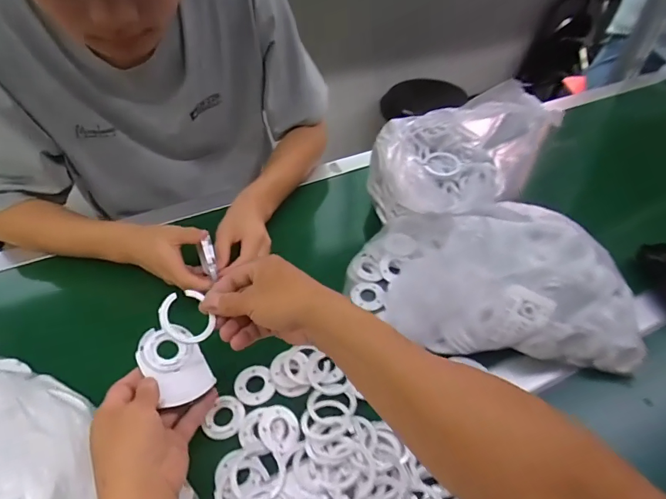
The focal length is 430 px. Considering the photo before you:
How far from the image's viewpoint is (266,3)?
57.6 cm

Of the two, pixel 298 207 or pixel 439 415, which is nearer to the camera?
pixel 439 415

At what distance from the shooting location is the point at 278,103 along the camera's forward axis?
677 mm

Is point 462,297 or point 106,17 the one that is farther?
point 462,297

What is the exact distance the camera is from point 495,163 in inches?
23.94

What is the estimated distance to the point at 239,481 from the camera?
403 millimetres

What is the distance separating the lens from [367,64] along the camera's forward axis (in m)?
2.135

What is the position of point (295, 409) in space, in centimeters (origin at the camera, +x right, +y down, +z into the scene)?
(-4.1, 17.3, 46.1)

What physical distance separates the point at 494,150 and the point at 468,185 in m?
0.083

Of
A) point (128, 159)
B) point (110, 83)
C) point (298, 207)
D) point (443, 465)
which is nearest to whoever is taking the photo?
point (443, 465)

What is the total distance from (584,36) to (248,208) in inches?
92.68

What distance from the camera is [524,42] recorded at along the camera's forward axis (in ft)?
5.961

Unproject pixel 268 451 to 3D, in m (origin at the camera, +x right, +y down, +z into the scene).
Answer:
(-0.063, 0.197, 0.415)

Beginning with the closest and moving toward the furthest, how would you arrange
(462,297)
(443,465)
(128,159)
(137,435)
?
1. (443,465)
2. (137,435)
3. (462,297)
4. (128,159)

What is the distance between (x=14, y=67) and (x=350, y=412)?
0.551 meters

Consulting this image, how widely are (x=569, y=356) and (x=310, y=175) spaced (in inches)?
18.73

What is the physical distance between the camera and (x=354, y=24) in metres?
2.026

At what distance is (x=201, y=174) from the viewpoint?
0.702 m

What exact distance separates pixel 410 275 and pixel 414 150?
0.640 feet

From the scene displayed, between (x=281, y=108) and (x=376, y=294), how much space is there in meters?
0.341

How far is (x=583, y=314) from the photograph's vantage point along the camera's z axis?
0.450 m

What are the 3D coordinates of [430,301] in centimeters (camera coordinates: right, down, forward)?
(11.5, 6.1, 50.3)

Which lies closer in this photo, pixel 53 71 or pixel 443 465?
pixel 443 465
